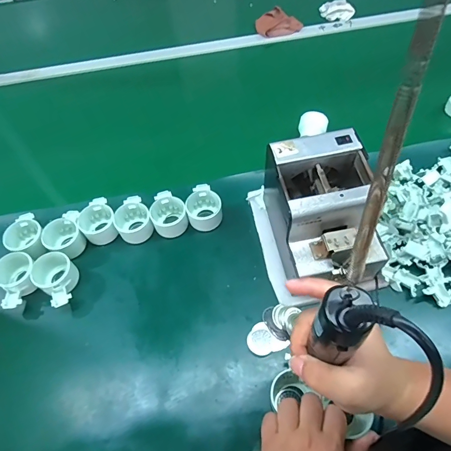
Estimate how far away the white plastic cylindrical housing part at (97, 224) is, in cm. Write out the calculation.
Endpoints: (90, 202), (112, 241)
Physical span: about 7.9 cm
Span in the image = sqrt((112 - 90)^2 + (241 - 202)^2) = 45 px
Focal length: about 360 px
Depth = focal length * physical span / span in the image = 360 * 7.9 / 45 = 63.2 cm
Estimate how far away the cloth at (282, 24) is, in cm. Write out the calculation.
Endpoints: (255, 25), (303, 25)
Physical span: about 13.3 cm
Span in the image = 303 - 255 = 48 px
Depth = focal length * physical span / span in the image = 360 * 13.3 / 48 = 99.8 cm
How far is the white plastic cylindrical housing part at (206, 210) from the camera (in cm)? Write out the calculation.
Endpoints: (203, 183), (203, 232)
Physical span: about 8.4 cm
Span in the image = 232 - 183 = 49 px
Depth = focal length * physical span / span in the image = 360 * 8.4 / 49 = 61.7 cm
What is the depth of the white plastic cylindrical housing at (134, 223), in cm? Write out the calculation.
Endpoints: (123, 201), (147, 240)
Physical span: about 7.9 cm
Span in the image = sqrt((147 - 123)^2 + (240 - 201)^2) = 46 px
Depth = focal length * physical span / span in the image = 360 * 7.9 / 46 = 61.8 cm
